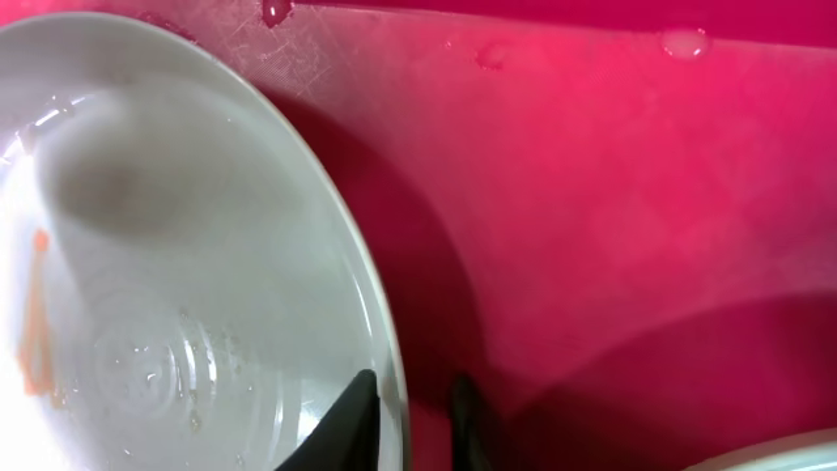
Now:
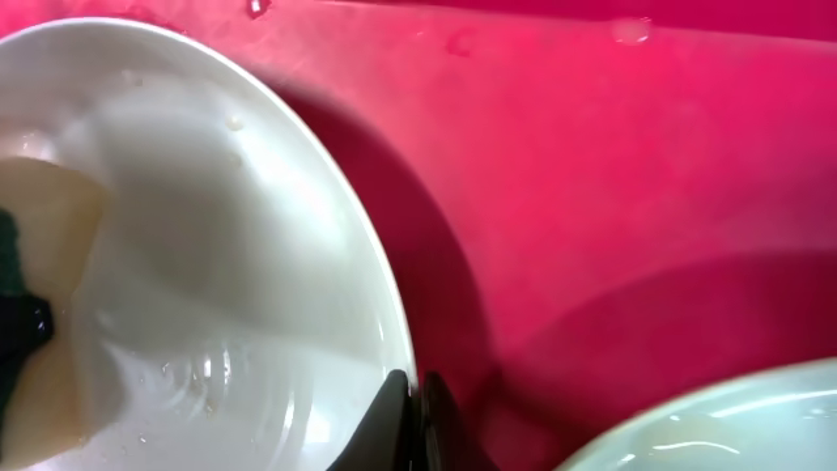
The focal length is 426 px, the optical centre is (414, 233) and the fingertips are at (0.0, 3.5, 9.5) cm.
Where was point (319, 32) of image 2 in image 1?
[339, 41]
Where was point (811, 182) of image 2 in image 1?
out of view
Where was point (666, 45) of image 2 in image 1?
[727, 58]
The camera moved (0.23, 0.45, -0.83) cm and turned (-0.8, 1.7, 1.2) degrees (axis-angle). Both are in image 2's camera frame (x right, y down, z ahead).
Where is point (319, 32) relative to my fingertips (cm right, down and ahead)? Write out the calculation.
Same point in image 1: (339, 41)
Lens distortion: small
Corrected for the turn = (339, 41) rotated by (0.8, -1.7, -1.2) degrees = (321, 34)
Disparity in x = 321 - 319 = 2 px, too small to triangulate
Depth by eye ≈ 10.9 cm
Right of the camera = (x - centre x) × depth / focal length = (319 - 414) × 10.9 / 426 = -2.4 cm
Down from the camera = (y - centre y) × depth / focal length = (32 - 233) × 10.9 / 426 = -5.1 cm
Offset = (right, down, depth) - fingertips = (-2.4, -5.1, 10.9) - (0.0, 3.5, 9.5) = (-2.4, -8.6, 1.4) cm
Between the fingers? no
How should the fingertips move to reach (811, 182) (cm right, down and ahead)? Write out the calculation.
Same point in image 1: out of view, so can't triangulate
Depth by eye ≈ 8.4 cm
Right of the camera = (x - centre x) × depth / focal length = (811 - 414) × 8.4 / 426 = 7.8 cm
Down from the camera = (y - centre y) × depth / focal length = (182 - 233) × 8.4 / 426 = -1.0 cm
Offset = (right, down, depth) - fingertips = (7.8, -1.0, 8.4) - (0.0, 3.5, 9.5) = (7.8, -4.5, -1.1) cm
Between the fingers? no
